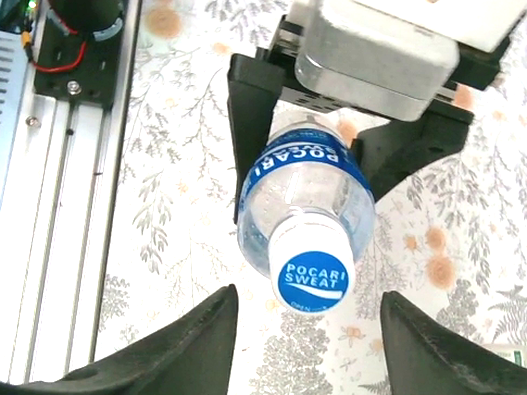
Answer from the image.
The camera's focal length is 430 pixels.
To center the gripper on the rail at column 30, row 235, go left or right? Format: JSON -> {"value": "left"}
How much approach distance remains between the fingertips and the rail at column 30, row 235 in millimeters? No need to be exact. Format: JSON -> {"value_mm": 174}
